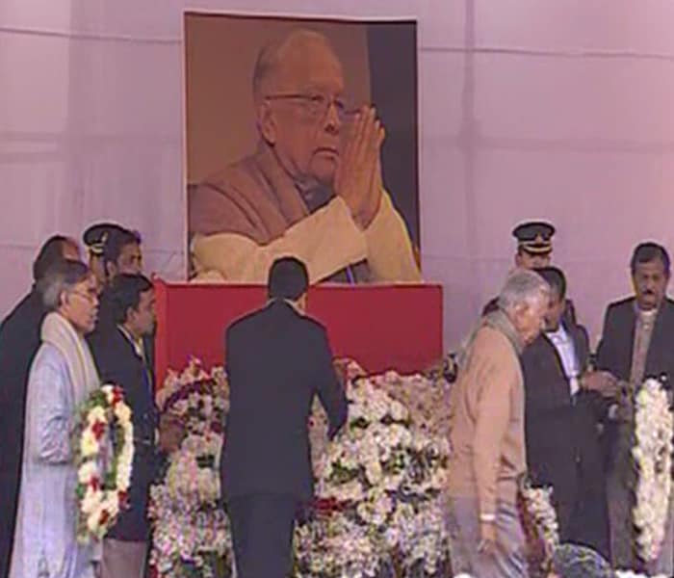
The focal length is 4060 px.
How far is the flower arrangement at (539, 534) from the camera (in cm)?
1493.6
